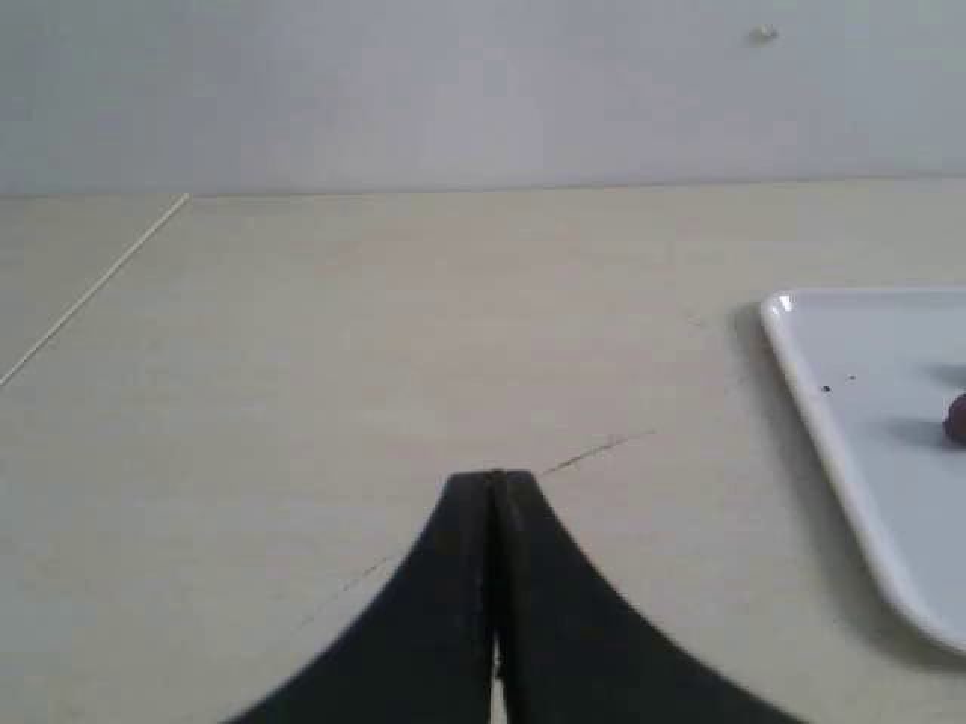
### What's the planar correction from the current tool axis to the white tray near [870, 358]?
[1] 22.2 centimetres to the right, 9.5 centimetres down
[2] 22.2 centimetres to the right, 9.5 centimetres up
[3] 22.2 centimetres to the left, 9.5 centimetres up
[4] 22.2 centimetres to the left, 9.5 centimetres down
1

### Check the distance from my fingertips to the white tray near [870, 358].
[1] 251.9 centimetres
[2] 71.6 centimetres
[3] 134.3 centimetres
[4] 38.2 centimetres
4

